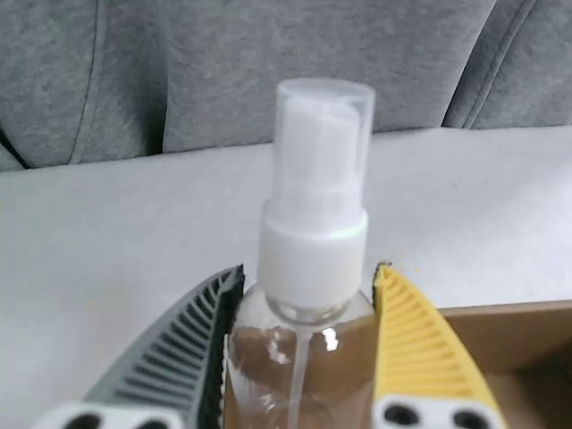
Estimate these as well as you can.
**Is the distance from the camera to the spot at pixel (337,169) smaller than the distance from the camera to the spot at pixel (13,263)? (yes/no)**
yes

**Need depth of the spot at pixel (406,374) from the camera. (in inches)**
3.4

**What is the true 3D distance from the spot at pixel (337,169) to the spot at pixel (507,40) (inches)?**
11.1

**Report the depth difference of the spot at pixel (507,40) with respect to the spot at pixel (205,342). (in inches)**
7.9

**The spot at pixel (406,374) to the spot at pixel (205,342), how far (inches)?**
1.8

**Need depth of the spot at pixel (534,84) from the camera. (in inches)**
12.4

